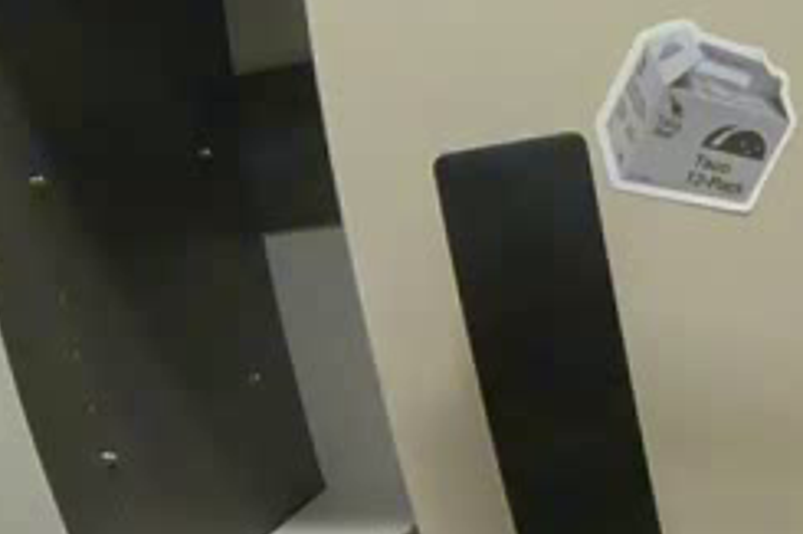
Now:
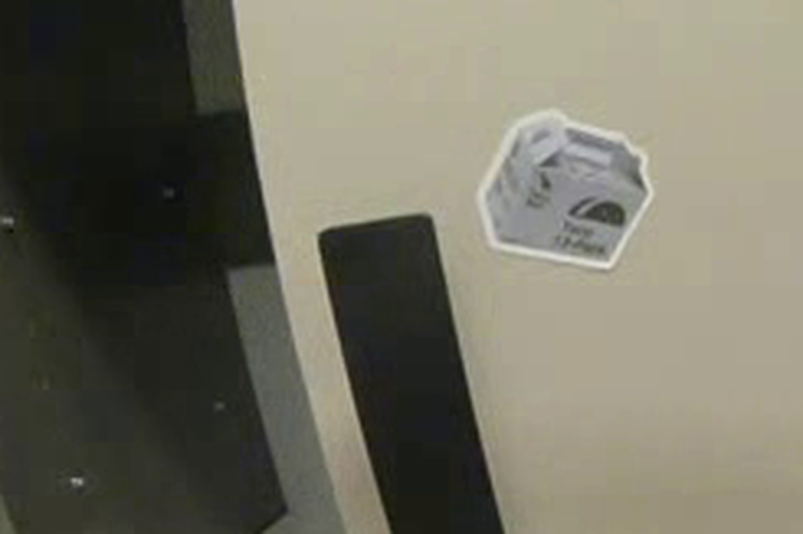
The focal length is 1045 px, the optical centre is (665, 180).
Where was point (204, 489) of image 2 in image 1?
[239, 467]
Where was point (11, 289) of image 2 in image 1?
[44, 250]
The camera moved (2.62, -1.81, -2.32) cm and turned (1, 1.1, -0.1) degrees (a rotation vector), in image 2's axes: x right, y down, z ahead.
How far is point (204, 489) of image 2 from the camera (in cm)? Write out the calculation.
Same point in image 1: (239, 467)
Lens distortion: too large to triangulate
Estimated depth ≈ 61.2 cm
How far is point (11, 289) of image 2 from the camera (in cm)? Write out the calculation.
Same point in image 1: (44, 250)
Lens distortion: too large to triangulate
Estimated depth ≈ 46.6 cm
